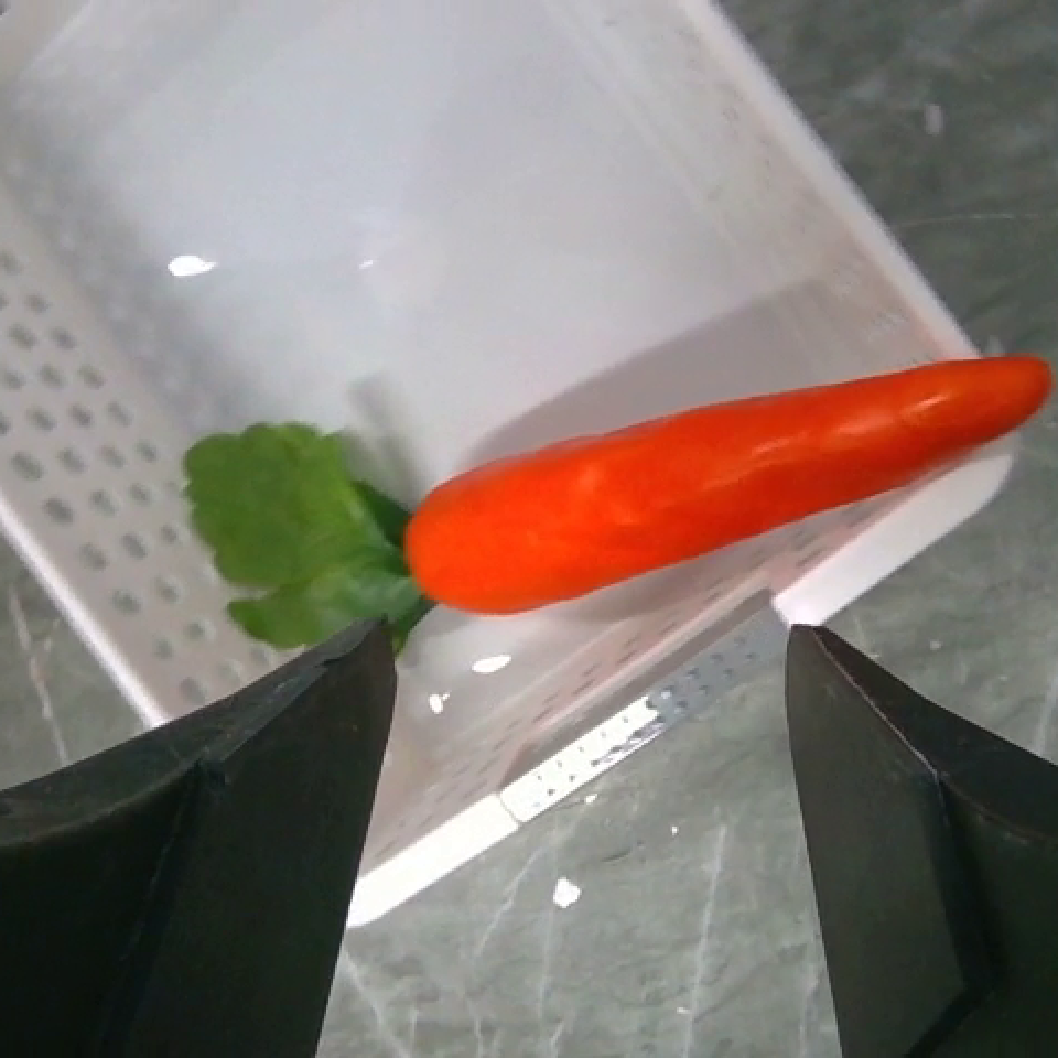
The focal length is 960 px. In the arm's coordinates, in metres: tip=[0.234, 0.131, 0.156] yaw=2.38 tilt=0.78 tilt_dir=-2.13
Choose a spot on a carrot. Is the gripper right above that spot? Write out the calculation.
Carrot: at (613, 505)
Going straight down, the gripper lands at: (675, 563)
Gap right in the image ~ -0.014 m
Gap up in the image ~ 0.014 m
Image right, in the arm's axes = (cos(yaw), sin(yaw)) = (cos(2.38), sin(2.38)) = (-0.724, 0.690)
Image up, in the arm's axes = (-sin(yaw), cos(yaw)) = (-0.690, -0.724)
Move = gap right * image right + gap up * image up = -0.014 * (-0.724, 0.690) + 0.014 * (-0.690, -0.724) = (0.000, -0.020) m
Target = tip + move = (0.234, 0.131) + (0.000, -0.020) = (0.234, 0.111) m
Distance to move = sqrt(0.000**2 + (-0.020)**2) = 0.02000 m
Lined up (within 0.02 m)? 0.02000 >= 0.02, so no
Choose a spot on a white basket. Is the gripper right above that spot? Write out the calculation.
White basket: at (470, 230)
Going straight down, the gripper lands at: (675, 563)
Gap right in the image ~ -0.072 m
Gap up in the image ~ 0.092 m
Image right, in the arm's axes = (cos(yaw), sin(yaw)) = (cos(2.38), sin(2.38)) = (-0.724, 0.690)
Image up, in the arm's axes = (-sin(yaw), cos(yaw)) = (-0.690, -0.724)
Move = gap right * image right + gap up * image up = -0.072 * (-0.724, 0.690) + 0.092 * (-0.690, -0.724) = (-0.011, -0.116) m
Target = tip + move = (0.234, 0.131) + (-0.011, -0.116) = (0.223, 0.015) m
Distance to move = sqrt((-0.011)**2 + (-0.116)**2) = 0.117 m
Lined up (within 0.02 m)? 0.117 >= 0.02, so no
